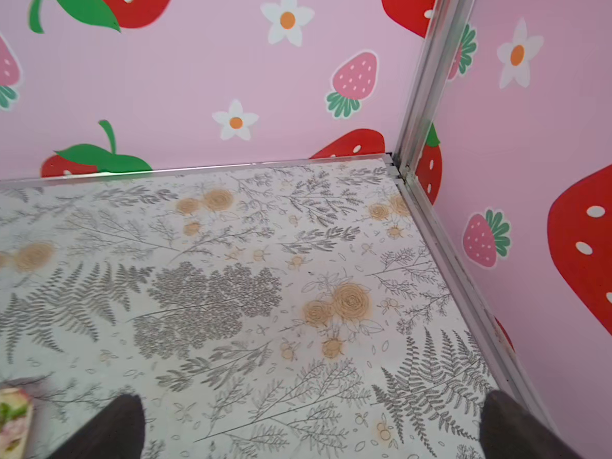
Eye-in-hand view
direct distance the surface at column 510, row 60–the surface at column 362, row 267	27.4 cm.
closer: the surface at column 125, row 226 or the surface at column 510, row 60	The surface at column 510, row 60.
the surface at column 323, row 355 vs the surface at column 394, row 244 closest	The surface at column 323, row 355.
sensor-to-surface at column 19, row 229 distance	43.4 cm.
